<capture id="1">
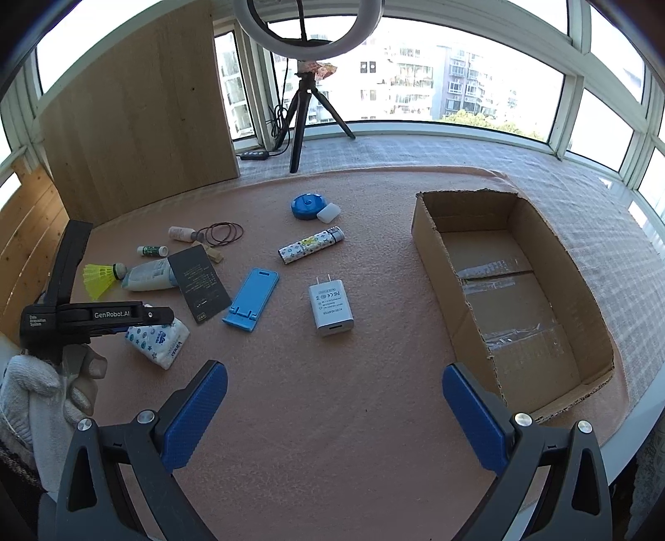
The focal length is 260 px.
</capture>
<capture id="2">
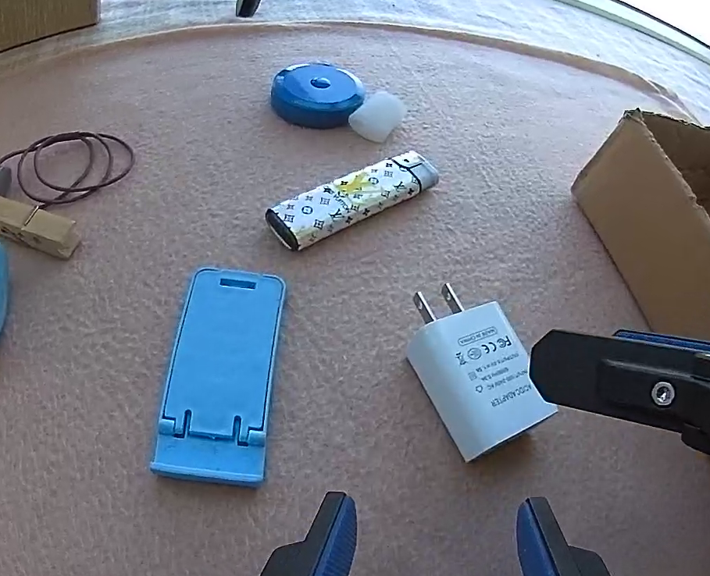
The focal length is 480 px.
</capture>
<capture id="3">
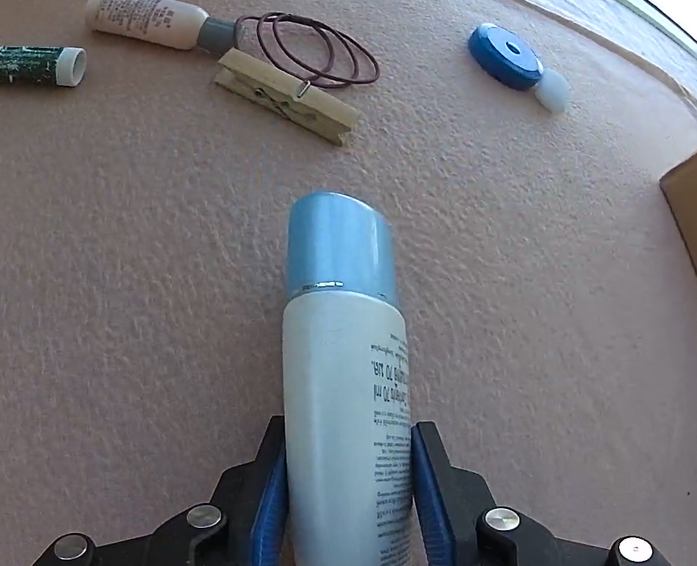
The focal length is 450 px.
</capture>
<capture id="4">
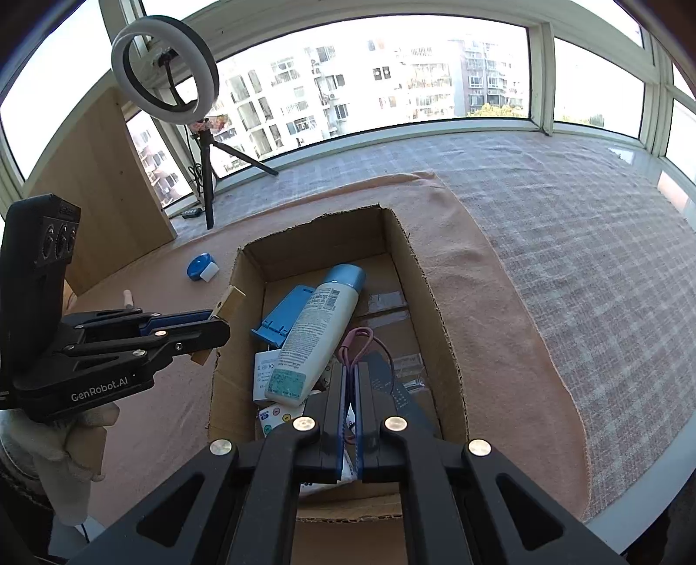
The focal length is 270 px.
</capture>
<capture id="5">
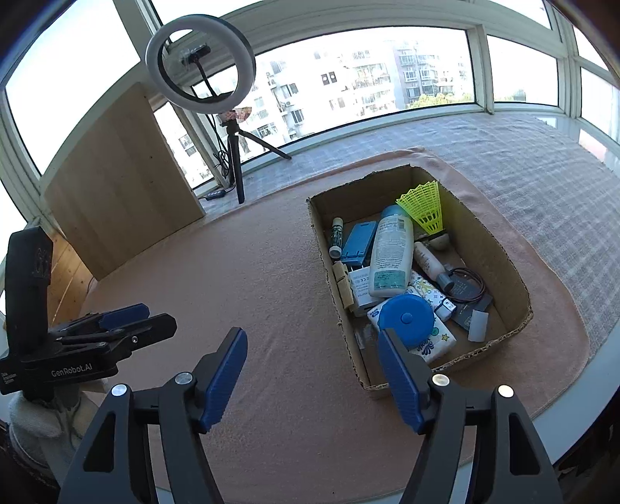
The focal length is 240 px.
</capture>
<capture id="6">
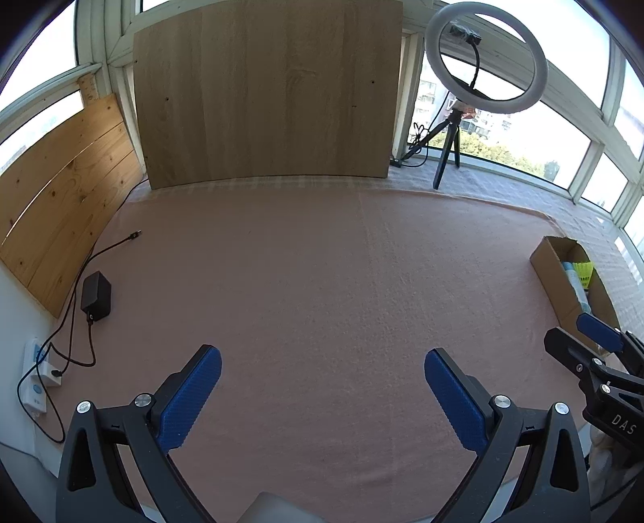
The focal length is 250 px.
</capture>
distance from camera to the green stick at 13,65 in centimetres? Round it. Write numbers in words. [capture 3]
twelve centimetres
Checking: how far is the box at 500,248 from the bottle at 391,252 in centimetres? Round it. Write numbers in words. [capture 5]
twelve centimetres
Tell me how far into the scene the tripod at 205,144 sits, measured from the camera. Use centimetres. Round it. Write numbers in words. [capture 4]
forty centimetres
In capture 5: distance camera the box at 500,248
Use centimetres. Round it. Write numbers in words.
eighteen centimetres
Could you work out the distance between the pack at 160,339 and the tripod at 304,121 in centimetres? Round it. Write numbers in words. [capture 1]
forty-one centimetres
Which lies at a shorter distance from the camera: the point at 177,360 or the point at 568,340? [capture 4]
the point at 568,340
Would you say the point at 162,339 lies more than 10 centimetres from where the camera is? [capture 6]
yes
